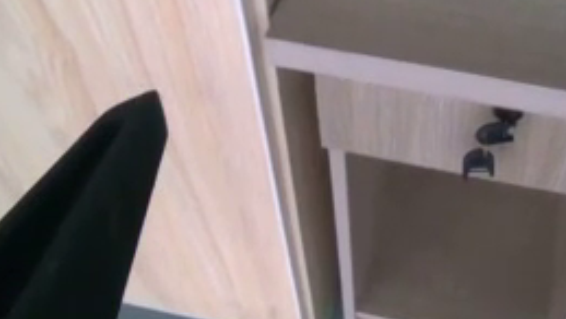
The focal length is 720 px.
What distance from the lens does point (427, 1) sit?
0.509m

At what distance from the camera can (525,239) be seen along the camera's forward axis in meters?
1.014

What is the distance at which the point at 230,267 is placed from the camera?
0.865m

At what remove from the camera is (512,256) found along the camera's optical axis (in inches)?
39.48

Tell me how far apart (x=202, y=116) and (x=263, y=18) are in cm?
12.8

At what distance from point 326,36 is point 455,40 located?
3.50 inches

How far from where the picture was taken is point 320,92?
558 millimetres

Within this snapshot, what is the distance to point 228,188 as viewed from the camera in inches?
27.64

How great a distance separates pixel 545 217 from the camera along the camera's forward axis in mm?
1030

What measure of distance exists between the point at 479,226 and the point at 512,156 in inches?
19.89

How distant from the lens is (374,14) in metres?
0.506

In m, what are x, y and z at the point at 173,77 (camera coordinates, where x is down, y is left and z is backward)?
(-0.062, 0.083, -0.576)

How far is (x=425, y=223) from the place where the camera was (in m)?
1.040

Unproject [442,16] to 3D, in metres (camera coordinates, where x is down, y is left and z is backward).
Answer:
(-0.100, -0.112, -0.500)

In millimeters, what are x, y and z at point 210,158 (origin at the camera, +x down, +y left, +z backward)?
(0, 63, -663)

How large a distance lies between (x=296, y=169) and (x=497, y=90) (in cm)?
24.8
